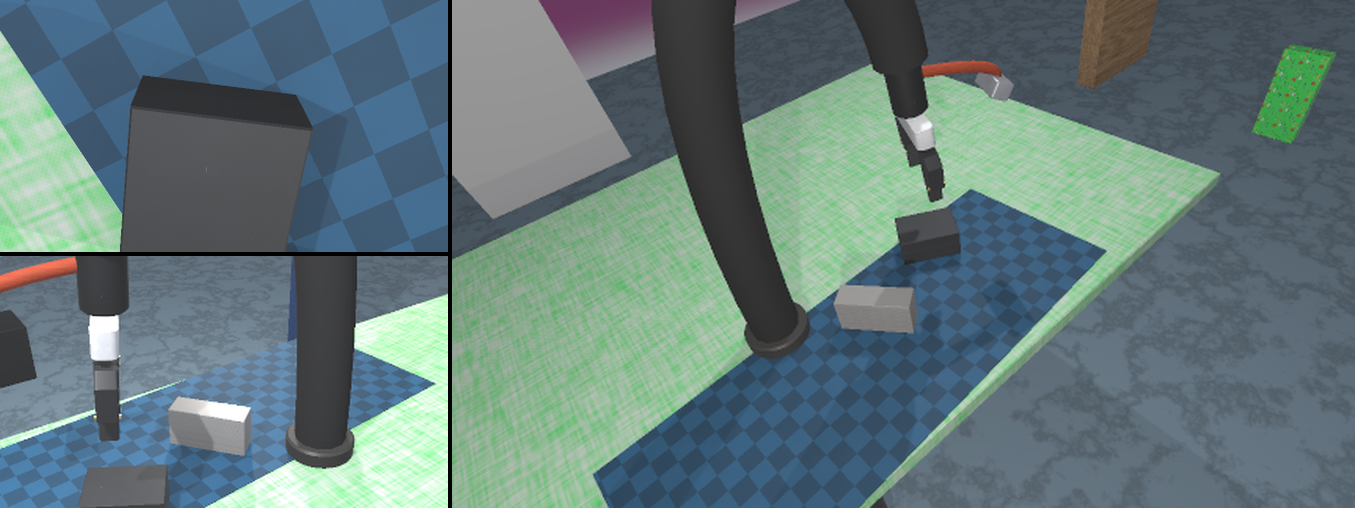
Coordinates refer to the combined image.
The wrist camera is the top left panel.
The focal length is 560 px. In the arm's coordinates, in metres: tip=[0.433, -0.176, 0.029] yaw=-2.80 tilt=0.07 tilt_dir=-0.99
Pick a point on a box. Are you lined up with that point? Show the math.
Box: at (208, 198)
Going straight down, the gripper lands at: (227, 215)
Offset right in the picture ~ -0.007 m
Offset up in the picture ~ 0.008 m
Picture right, in the arm's axes = (cos(yaw), sin(yaw)) = (cos(-2.80), sin(-2.80)) = (-0.942, -0.335)
Picture up, in the arm's axes = (-sin(yaw), cos(yaw)) = (0.335, -0.942)
Move = offset right * picture right + offset up * picture up = -0.007 * (-0.942, -0.335) + 0.008 * (0.335, -0.942) = (0.009, -0.005) m
Target = tip + move = (0.433, -0.176) + (0.009, -0.005) = (0.442, -0.181) m
Length of the move = sqrt(0.009**2 + (-0.005)**2) = 0.010 m
Lined up (within 0.02 m)? 0.010 < 0.02, so yes
